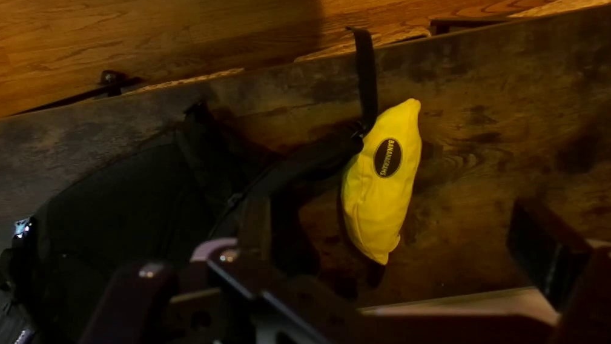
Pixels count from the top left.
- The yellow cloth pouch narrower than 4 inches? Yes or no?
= yes
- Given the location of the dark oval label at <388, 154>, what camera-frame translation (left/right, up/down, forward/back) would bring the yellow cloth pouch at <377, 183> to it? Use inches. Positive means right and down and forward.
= (0.4, -1.3, -0.4)
